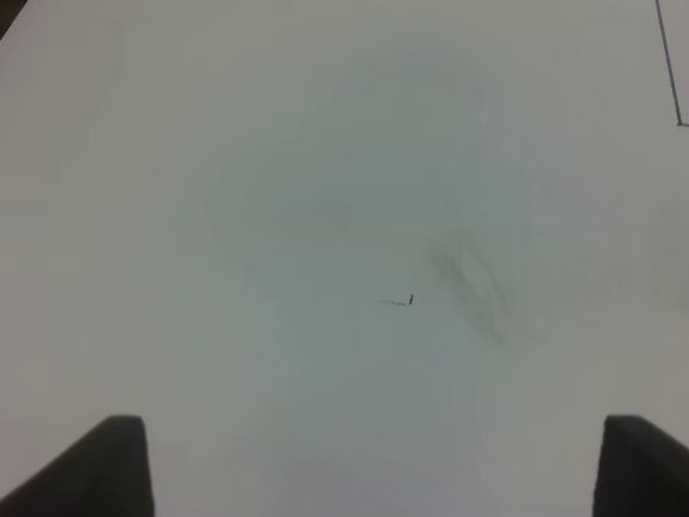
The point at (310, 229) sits 42.5 centimeters from the camera.
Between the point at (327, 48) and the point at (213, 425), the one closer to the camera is the point at (213, 425).
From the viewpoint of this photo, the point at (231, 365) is 37.5 centimeters away.
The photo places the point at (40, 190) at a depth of 43.1 centimeters.
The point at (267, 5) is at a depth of 53.5 centimeters.
